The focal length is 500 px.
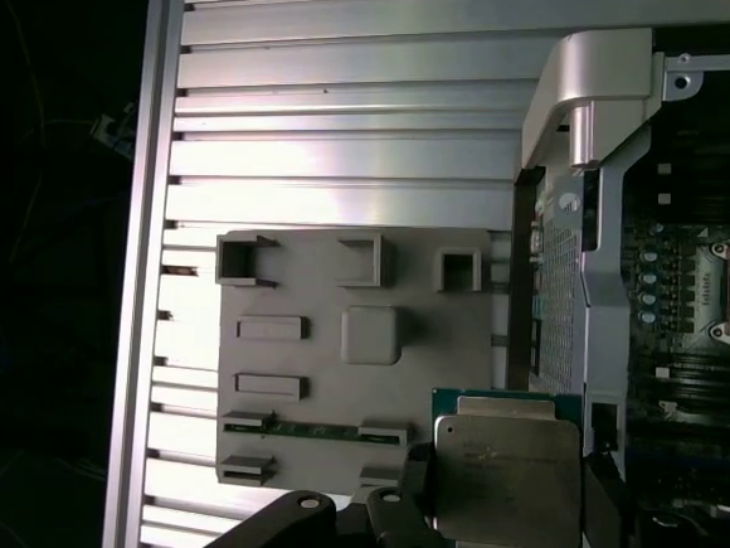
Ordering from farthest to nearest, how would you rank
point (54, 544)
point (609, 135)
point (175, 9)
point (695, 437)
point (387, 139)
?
1. point (54, 544)
2. point (175, 9)
3. point (387, 139)
4. point (695, 437)
5. point (609, 135)

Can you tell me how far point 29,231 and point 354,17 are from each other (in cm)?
106.9

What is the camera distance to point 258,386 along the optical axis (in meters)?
0.382

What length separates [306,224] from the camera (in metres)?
0.399

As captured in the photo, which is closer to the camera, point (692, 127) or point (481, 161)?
point (692, 127)

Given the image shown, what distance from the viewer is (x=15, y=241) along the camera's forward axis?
1.143 meters

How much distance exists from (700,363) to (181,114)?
43.8cm

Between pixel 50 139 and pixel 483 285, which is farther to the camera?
pixel 50 139

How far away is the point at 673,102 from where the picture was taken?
0.212m

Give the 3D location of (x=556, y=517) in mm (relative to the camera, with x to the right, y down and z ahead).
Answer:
(55, 70, 143)

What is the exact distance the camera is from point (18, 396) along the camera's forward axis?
111.7 centimetres

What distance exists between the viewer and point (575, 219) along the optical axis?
225mm

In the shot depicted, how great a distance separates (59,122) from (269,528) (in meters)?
1.305

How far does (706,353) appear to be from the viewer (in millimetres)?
328

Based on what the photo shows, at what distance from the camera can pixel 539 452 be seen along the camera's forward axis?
14.9cm

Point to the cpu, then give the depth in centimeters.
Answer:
(507, 478), 14.8 centimeters

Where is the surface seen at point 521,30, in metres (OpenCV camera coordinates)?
(0.119, -0.185, 0.380)

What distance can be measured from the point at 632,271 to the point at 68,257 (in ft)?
3.786
